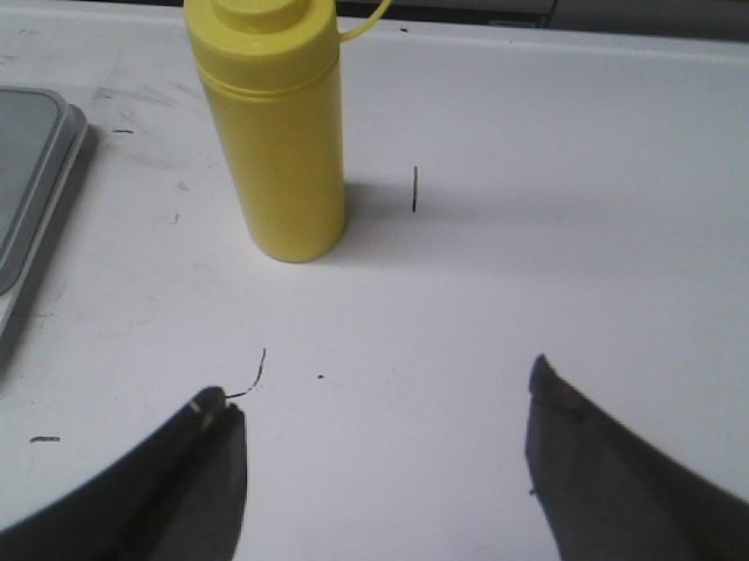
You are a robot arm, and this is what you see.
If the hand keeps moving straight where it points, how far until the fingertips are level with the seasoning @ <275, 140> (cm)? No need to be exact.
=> Looks like 16 cm.
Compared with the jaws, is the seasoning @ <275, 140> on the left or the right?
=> I'm going with left.
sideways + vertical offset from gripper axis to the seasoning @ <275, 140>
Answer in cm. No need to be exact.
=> Shift 5 cm left and 3 cm up.
